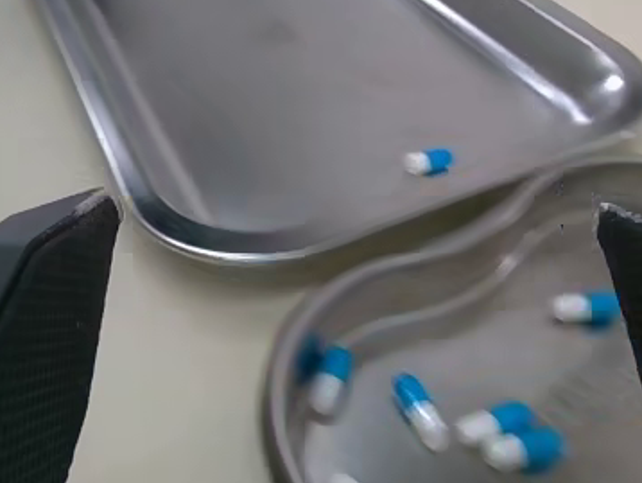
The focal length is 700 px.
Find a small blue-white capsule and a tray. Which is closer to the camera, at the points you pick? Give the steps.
Small blue-white capsule: pixel (415, 401), depth ≈ 18.7 cm
Tray: pixel (271, 33), depth ≈ 34.7 cm
Comparison: 18.7 < 34.7
Answer: small blue-white capsule
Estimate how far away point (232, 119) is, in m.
0.295
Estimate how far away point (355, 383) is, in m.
0.197
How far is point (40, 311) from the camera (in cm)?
7.3
